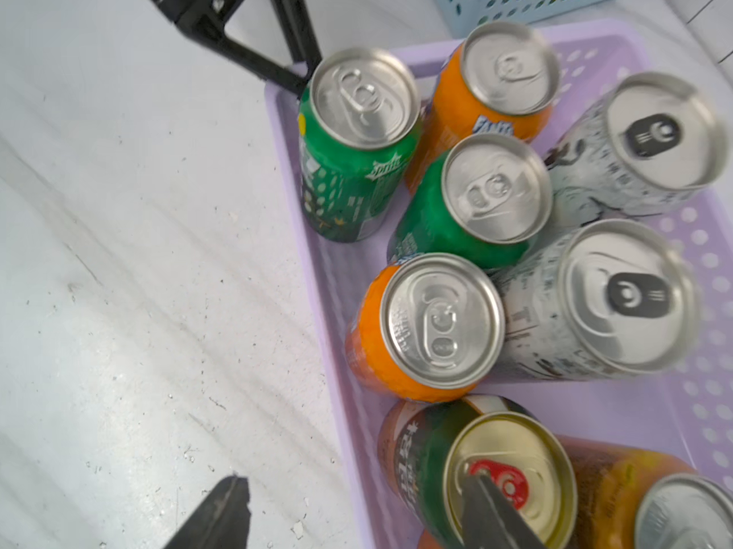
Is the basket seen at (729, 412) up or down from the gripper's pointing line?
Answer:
down
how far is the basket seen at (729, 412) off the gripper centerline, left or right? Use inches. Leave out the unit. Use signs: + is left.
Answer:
-9.9
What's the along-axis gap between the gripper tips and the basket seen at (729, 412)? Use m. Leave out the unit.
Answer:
0.133
